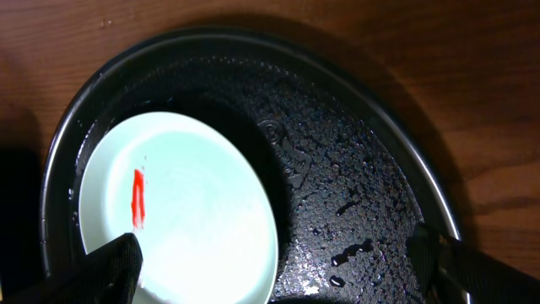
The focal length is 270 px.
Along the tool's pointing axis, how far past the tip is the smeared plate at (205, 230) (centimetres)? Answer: 10.0 cm
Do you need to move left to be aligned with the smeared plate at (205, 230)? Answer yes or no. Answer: Yes
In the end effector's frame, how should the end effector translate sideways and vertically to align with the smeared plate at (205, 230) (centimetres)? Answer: Left 5.0 cm, then down 7.8 cm
